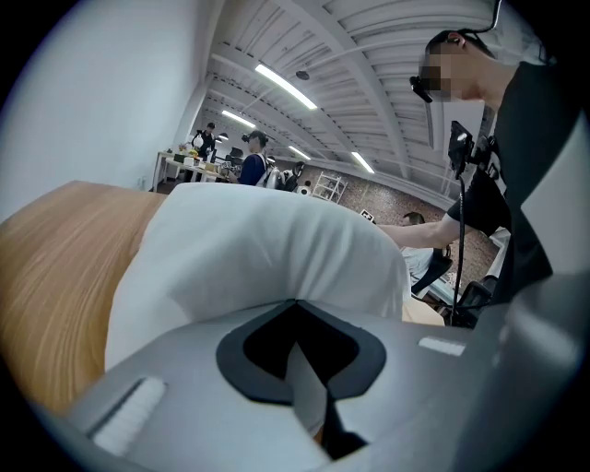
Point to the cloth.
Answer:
(268,248)

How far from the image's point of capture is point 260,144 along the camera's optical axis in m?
1.34

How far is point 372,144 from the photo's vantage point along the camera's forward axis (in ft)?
10.63

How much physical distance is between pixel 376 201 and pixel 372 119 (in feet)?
9.56

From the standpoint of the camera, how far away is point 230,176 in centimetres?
137.8

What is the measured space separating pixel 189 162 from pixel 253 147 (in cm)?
71.0

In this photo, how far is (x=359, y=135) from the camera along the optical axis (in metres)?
3.15

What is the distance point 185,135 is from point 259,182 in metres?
3.18

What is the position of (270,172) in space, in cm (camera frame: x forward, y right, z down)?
(135.1, -23.0, -62.7)

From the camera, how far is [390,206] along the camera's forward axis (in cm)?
415.3

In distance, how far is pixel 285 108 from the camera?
10.690 feet

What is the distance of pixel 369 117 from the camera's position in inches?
88.08

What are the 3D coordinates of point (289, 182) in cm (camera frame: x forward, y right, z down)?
(152.1, -3.5, -58.8)

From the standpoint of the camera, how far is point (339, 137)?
347.5 cm
